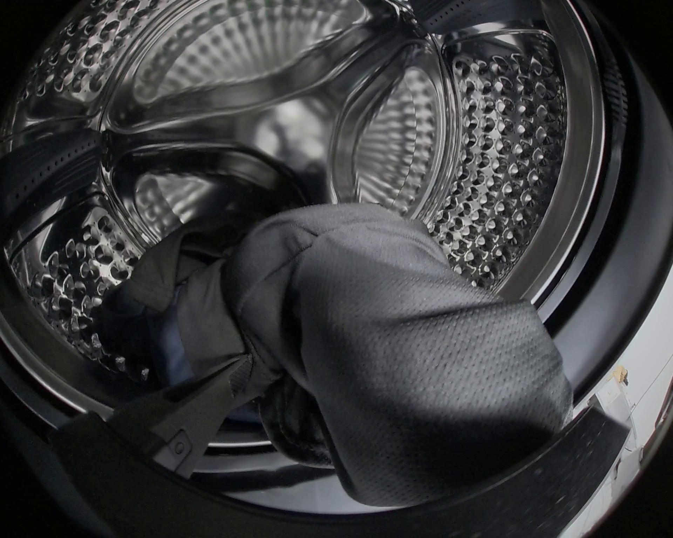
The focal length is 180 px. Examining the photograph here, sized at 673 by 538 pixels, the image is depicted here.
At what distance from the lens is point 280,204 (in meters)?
0.207

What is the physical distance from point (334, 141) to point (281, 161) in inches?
2.42

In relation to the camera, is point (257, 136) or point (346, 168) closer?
point (257, 136)

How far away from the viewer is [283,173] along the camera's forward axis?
18.4cm

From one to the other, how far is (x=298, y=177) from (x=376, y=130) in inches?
4.77

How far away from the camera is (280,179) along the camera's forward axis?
0.618 ft

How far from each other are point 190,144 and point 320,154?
144 mm

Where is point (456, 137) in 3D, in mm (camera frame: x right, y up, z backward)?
(191, 205, -213)

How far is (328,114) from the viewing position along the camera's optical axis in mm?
155

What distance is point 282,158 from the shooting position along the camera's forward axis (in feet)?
0.567

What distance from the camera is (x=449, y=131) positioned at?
0.701 ft

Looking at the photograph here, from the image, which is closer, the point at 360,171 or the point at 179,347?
the point at 179,347

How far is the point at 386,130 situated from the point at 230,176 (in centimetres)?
20.5

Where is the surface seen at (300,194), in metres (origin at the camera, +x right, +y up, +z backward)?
(-0.041, 0.087, -0.206)

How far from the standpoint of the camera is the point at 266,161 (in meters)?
0.171

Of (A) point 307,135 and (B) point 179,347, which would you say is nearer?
(B) point 179,347

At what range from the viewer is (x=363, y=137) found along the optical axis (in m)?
0.192
